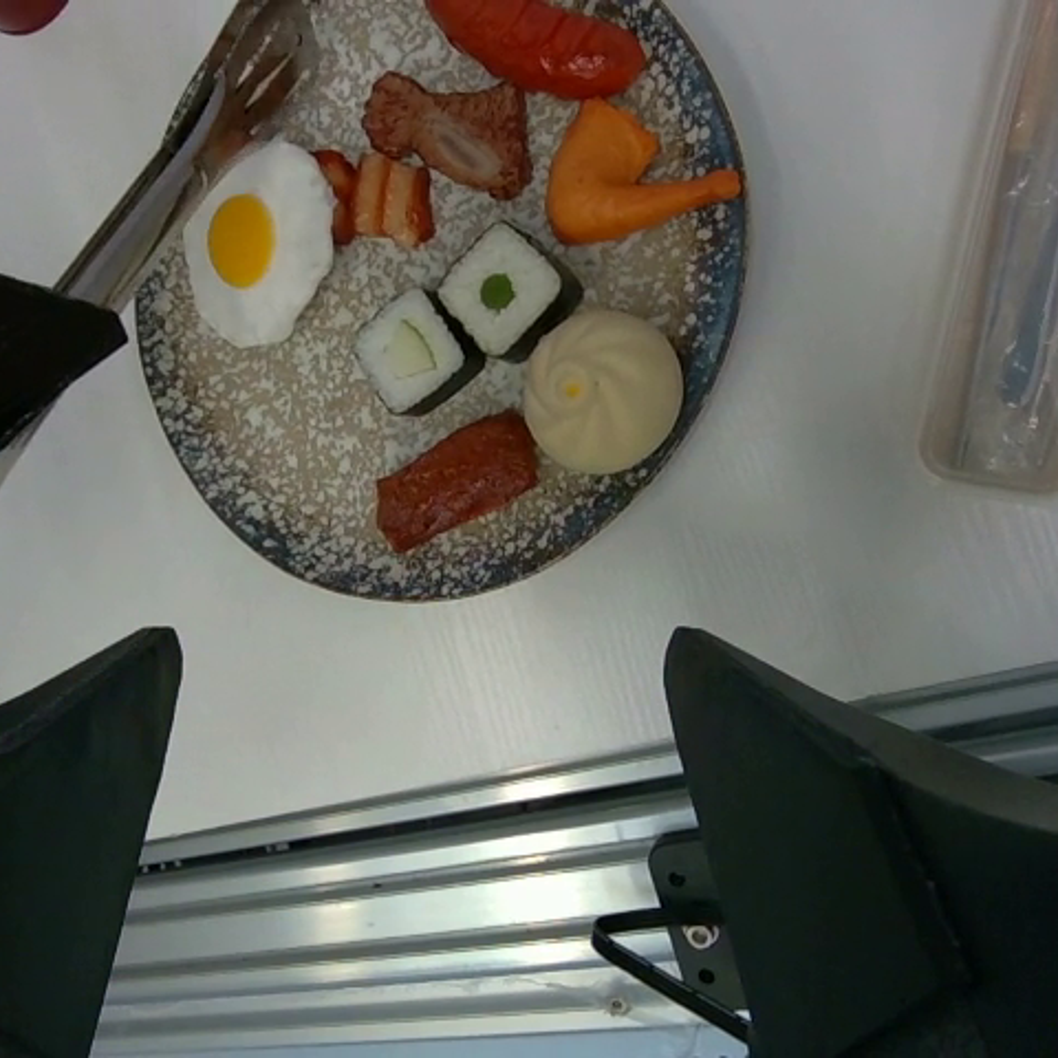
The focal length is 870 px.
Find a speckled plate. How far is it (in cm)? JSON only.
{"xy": [281, 435], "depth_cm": 39.7}
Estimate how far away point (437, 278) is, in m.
0.361
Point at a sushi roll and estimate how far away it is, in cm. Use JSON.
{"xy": [505, 292], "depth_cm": 32.7}
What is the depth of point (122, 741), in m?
0.124
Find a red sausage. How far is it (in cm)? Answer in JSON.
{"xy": [549, 49], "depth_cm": 30.8}
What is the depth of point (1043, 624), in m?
0.292
